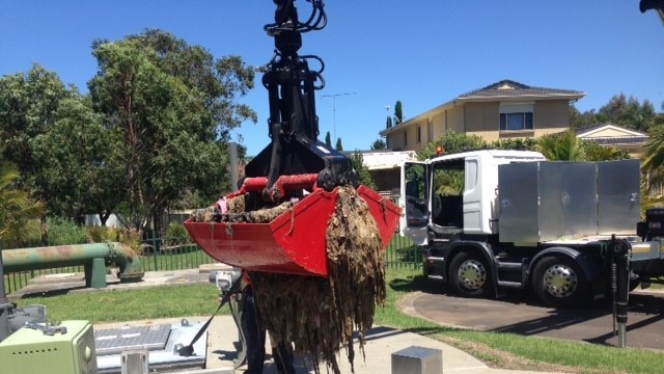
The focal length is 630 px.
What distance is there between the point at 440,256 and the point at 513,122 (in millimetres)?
20603

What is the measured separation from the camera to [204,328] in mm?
6445

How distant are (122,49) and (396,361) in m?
21.7

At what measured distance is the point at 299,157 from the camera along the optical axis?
4168mm

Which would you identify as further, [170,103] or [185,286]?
[170,103]

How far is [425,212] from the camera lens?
12898mm

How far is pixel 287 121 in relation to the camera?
4.30 meters

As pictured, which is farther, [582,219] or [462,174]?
[462,174]

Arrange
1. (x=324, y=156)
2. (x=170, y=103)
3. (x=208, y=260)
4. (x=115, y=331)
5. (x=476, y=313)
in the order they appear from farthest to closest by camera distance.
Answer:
(x=170, y=103)
(x=208, y=260)
(x=476, y=313)
(x=115, y=331)
(x=324, y=156)

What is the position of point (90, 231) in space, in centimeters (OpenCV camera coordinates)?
(-755, 138, 1958)

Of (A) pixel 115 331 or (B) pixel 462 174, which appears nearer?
(A) pixel 115 331

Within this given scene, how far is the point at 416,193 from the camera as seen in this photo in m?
12.9

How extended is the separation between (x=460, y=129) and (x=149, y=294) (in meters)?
22.6

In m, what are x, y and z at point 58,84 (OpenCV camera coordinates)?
(-11.30, -4.22, 25.86)

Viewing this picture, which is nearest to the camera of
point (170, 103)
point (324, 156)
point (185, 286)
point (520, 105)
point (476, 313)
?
point (324, 156)

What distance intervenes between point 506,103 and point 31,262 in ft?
79.4

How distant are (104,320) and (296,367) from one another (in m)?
4.62

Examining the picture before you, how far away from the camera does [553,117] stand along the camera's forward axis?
31.3 meters

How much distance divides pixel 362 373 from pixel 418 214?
700 centimetres

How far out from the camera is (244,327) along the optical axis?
5.98 metres

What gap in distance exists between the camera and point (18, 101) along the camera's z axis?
25.4 meters

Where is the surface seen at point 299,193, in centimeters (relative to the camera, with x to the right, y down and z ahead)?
(-21, 4, 409)

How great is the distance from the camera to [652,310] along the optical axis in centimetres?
1049
